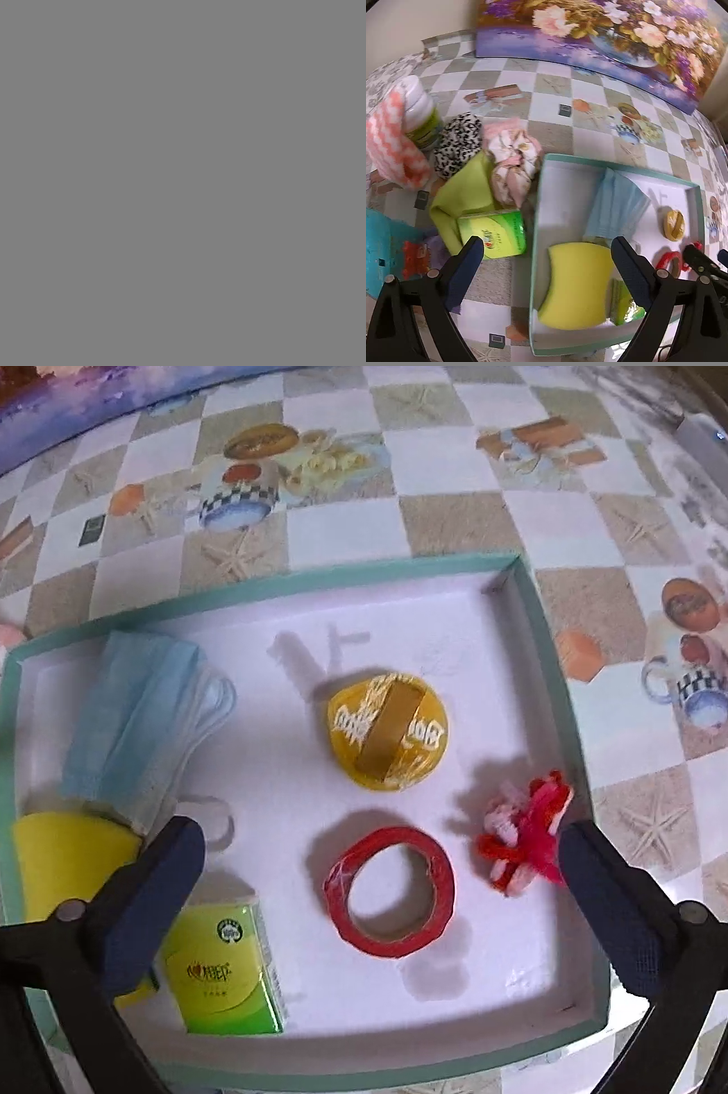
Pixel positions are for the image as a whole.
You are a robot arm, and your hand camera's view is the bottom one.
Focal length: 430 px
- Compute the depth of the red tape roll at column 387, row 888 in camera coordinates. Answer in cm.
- Somewhere near 17.3 cm.
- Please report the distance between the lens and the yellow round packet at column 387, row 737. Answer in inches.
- Close to 6.8 in.
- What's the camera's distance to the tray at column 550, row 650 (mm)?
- Looks like 177 mm.
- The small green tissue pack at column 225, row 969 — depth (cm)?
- It's about 14.0 cm away.
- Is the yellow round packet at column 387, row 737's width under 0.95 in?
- No
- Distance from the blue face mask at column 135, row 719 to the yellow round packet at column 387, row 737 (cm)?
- ~11.3 cm
